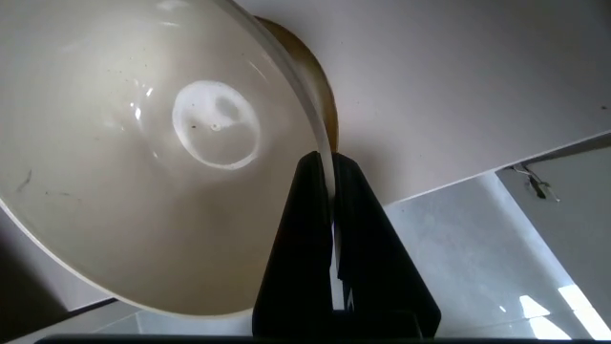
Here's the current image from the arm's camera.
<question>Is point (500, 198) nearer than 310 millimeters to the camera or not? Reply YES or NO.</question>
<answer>NO</answer>
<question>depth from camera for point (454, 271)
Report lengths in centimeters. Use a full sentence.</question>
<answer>Measured from the camera, point (454, 271) is 54.1 centimeters away.</answer>
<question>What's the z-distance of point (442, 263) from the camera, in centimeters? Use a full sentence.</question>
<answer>The camera sees point (442, 263) at a depth of 55.0 centimeters.</answer>
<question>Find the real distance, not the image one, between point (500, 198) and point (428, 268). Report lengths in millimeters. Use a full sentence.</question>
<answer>A straight line from point (500, 198) to point (428, 268) would be 175 millimeters long.</answer>
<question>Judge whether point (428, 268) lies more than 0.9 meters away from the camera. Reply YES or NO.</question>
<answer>NO</answer>
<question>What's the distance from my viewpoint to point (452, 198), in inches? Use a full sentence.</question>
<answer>In camera coordinates, point (452, 198) has a depth of 21.9 inches.</answer>
